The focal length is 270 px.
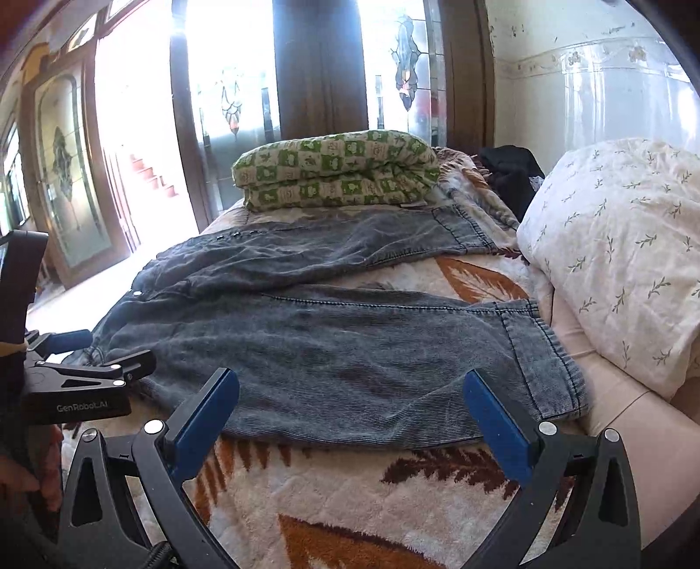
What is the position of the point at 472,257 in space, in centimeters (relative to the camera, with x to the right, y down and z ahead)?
(19.8, -5.5, 39.3)

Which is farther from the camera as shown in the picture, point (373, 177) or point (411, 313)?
point (373, 177)

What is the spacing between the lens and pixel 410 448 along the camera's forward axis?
0.171 m

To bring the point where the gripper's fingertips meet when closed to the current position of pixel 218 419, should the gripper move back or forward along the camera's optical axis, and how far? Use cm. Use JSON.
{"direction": "back", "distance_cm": 4.2}

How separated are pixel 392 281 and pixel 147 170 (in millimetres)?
4722

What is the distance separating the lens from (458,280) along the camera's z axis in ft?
1.123

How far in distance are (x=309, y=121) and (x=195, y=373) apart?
1.179 m

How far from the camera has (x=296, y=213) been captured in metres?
0.547

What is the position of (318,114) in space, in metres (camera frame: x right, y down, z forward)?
(-0.133, -0.792, 1.010)

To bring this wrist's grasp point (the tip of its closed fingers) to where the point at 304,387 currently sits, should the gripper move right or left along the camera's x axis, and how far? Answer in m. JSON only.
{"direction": "left", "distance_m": 0.039}

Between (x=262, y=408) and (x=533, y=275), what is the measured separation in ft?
1.306

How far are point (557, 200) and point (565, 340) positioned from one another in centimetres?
19.0

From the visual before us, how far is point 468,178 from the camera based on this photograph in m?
0.564

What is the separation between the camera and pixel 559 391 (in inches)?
6.93

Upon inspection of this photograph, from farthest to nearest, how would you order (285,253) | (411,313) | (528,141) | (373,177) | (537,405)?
(528,141)
(373,177)
(285,253)
(411,313)
(537,405)

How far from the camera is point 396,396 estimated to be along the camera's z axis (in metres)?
0.211

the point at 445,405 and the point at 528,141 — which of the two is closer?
the point at 445,405

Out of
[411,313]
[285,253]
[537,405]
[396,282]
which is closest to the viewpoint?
[537,405]

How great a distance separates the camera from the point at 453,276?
1.150ft

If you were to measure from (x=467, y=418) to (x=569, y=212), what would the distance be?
0.877ft

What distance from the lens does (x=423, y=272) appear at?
361mm

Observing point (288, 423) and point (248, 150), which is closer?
point (288, 423)

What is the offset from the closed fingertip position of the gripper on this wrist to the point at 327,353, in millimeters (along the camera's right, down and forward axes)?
(-21, 22, 122)

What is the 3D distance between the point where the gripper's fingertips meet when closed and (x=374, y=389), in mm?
102

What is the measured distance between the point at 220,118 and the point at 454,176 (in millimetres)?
1197

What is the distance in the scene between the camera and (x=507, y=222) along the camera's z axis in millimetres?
433

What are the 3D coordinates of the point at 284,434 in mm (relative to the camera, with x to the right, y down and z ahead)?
(-48, 107, 177)
